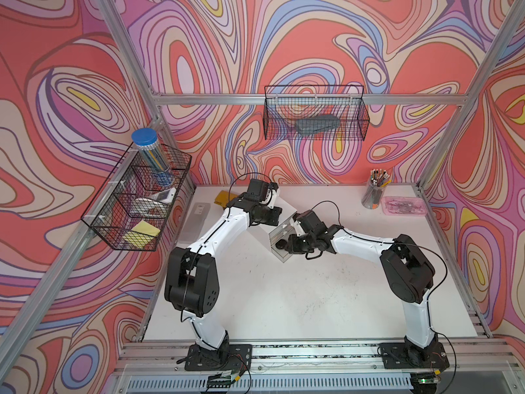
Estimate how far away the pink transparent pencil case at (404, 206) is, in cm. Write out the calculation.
True span ≈ 21.7 cm
Edge pixels: (381, 206), (427, 206)
Span in pixels = 427 − 381 = 46 px
Focal length ≈ 240 px
Distance = focal length × true span ÷ span in pixels = 240 × 21.7 ÷ 46 = 113.2 cm
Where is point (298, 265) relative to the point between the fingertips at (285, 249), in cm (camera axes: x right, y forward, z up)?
4.7, 3.4, -6.9
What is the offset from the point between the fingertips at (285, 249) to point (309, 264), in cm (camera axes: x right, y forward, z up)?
9.4, 3.0, -6.4
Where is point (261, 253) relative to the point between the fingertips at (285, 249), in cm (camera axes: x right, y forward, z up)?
-10.3, 5.9, -2.6
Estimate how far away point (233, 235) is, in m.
0.580
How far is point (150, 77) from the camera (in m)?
0.861
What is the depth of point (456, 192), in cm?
99.9
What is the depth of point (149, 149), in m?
0.731
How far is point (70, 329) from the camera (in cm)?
59.5
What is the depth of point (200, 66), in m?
0.840
